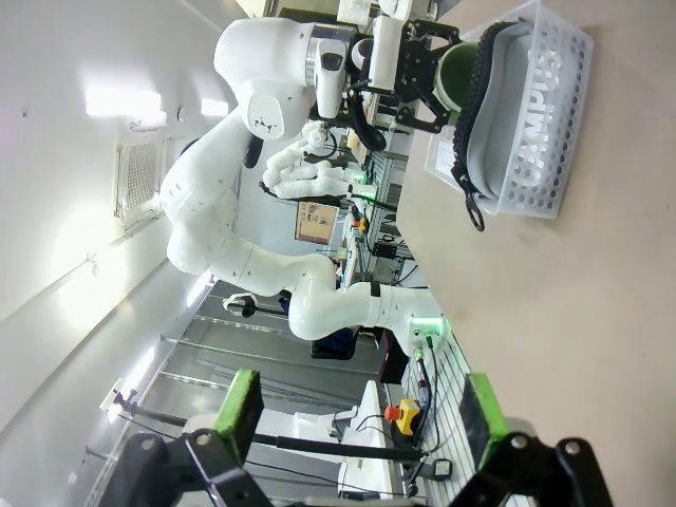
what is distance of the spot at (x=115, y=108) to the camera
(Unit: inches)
Roughly 96.0 in from the viewpoint.

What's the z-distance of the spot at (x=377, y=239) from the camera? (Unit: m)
About 1.790 m.

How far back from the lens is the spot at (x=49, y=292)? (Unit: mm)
2030 mm or so.

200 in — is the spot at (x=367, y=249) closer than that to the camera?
yes

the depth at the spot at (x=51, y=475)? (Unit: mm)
The depth is 1910 mm.

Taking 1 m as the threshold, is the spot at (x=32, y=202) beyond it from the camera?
yes

